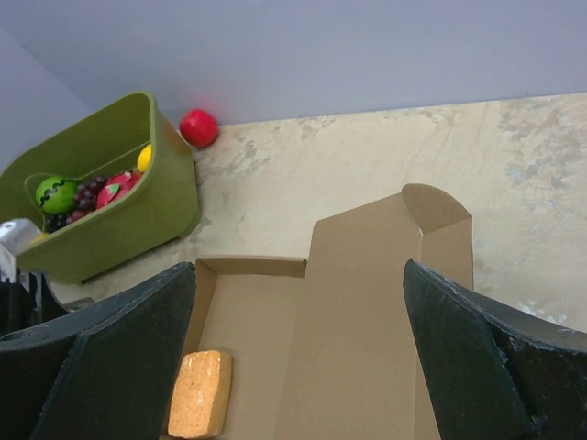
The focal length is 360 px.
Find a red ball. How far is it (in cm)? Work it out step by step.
Position in the image: (198, 127)
Edges: (185, 115), (212, 141)
Size in pixels = √((212 - 185)² + (141 - 115)²) = 37 px
Physical size ≈ 7.4 cm
Distance = focal length · physical size / size in pixels = 360 · 7.4 / 37 = 72.0 cm
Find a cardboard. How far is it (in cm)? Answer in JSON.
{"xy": [316, 332], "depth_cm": 42.0}
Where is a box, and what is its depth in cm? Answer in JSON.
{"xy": [160, 211], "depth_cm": 59.1}
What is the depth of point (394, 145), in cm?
61.4
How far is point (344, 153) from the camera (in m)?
0.643
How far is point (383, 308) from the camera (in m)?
0.361
